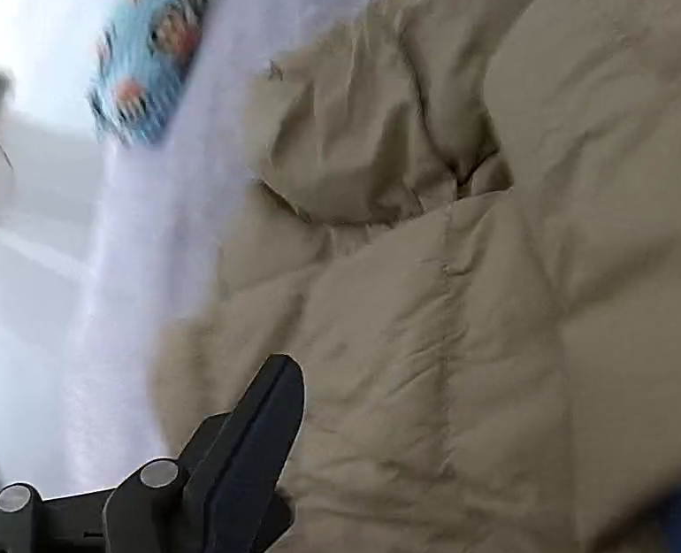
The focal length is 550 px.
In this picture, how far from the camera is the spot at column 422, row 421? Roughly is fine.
18 cm

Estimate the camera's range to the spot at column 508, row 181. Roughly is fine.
19 cm

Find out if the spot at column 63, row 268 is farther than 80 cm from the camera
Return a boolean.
true

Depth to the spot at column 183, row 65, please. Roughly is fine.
71 cm

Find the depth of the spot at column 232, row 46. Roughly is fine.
57 cm

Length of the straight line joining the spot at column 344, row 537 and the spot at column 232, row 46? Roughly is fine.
52 cm

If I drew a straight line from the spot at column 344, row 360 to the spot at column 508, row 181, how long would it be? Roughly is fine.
10 cm

